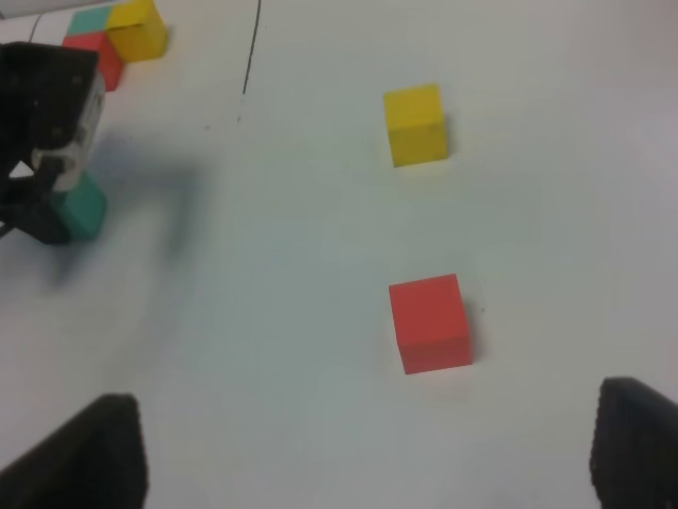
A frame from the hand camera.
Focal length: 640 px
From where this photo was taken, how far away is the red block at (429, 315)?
Roughly 0.368 metres.
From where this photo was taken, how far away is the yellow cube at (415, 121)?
Roughly 0.456 metres.
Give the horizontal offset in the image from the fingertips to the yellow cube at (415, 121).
Right 0.061 metres.
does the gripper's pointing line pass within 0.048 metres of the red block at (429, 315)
No.
